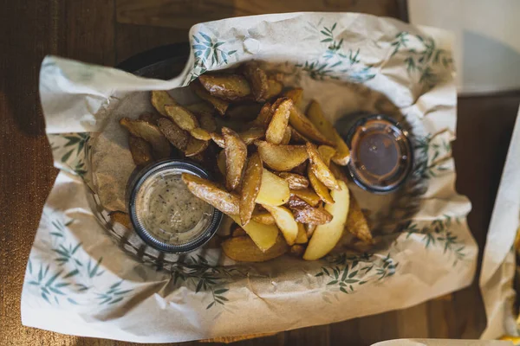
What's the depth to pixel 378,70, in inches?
20.4 inches.

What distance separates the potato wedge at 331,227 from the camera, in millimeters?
489 millimeters.

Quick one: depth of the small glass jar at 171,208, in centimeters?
46.9 centimeters.

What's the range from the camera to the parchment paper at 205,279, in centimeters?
46.7 centimeters.

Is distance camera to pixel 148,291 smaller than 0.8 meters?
Yep.

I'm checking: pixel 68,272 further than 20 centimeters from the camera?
Yep.

